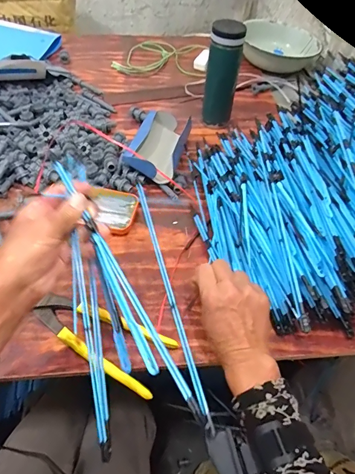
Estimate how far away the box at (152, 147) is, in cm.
63.8
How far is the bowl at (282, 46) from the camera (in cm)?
92.2
